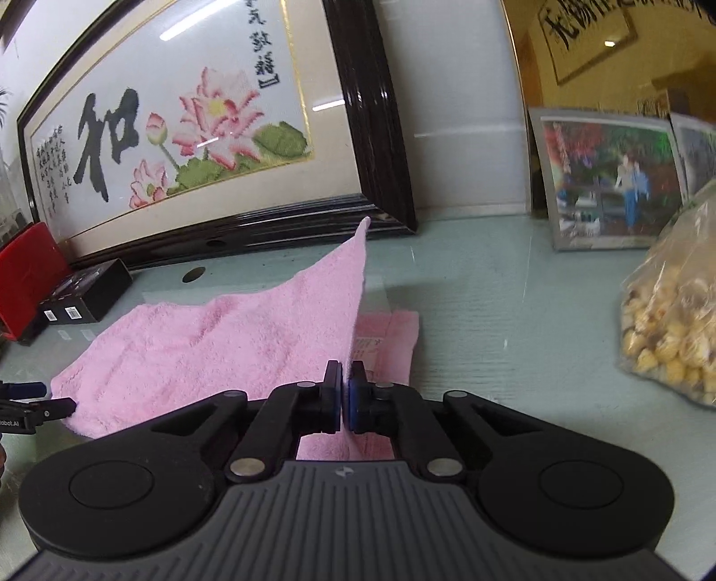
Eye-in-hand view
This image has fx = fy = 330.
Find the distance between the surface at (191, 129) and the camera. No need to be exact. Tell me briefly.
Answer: It's roughly 35 cm from the lens.
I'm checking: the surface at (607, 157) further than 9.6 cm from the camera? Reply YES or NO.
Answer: YES.
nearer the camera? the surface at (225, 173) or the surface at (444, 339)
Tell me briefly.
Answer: Going with the surface at (444, 339).
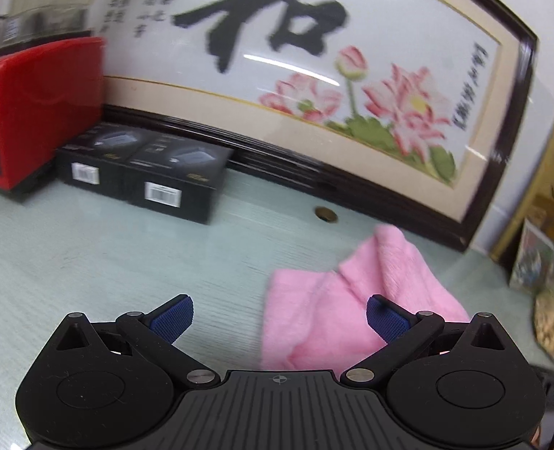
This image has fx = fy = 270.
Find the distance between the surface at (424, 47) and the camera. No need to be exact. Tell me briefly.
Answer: It's roughly 27 cm from the lens.
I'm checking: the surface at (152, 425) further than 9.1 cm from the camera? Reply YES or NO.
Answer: NO.
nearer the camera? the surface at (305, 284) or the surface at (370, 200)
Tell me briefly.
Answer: Going with the surface at (305, 284).
